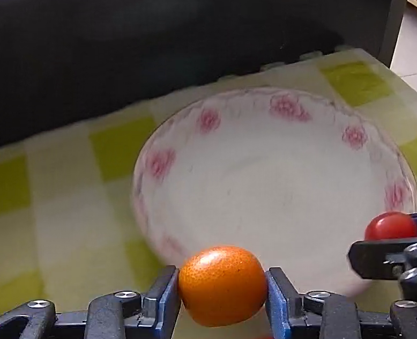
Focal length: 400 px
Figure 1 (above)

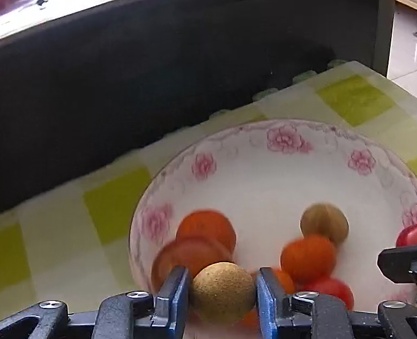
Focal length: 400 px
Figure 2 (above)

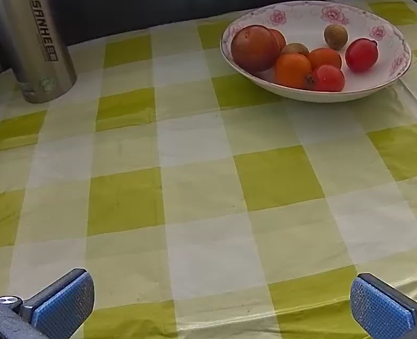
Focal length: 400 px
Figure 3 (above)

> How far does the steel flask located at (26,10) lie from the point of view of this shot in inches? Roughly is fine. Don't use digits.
thirteen inches
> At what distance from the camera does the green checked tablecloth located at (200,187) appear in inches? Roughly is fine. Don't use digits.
eleven inches
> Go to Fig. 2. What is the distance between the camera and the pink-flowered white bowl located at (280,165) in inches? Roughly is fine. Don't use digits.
eleven inches
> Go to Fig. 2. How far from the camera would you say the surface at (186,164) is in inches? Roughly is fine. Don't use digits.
eleven inches
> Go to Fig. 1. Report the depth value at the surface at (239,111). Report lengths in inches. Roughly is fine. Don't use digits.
twelve inches
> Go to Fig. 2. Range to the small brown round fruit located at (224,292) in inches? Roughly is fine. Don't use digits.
five inches
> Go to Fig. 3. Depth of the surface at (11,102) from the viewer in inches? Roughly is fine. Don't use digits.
sixteen inches
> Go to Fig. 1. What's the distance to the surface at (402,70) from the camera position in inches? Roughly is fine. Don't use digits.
forty inches
